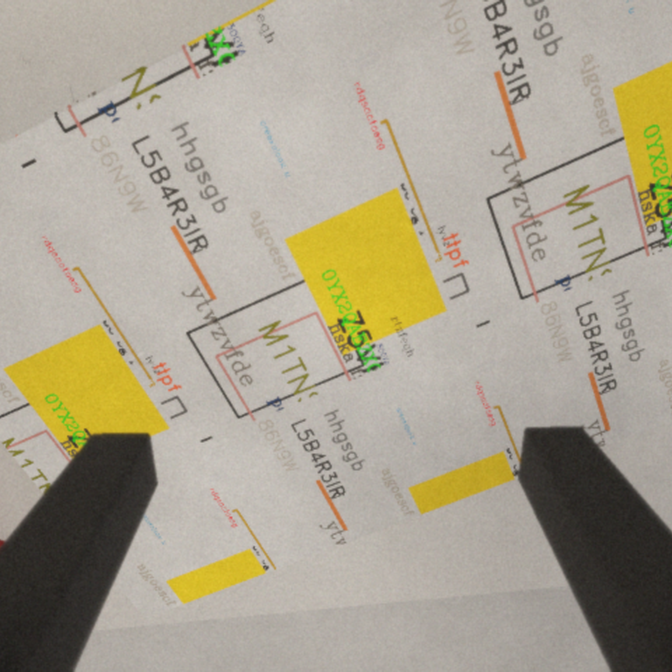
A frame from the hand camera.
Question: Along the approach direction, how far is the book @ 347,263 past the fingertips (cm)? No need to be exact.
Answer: 9 centimetres

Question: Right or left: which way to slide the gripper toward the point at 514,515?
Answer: Right

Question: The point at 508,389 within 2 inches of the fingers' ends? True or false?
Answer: False

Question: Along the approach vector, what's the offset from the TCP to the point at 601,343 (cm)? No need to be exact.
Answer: 9 centimetres

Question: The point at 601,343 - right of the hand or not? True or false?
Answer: True

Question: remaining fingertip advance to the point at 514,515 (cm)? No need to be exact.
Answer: 12 centimetres

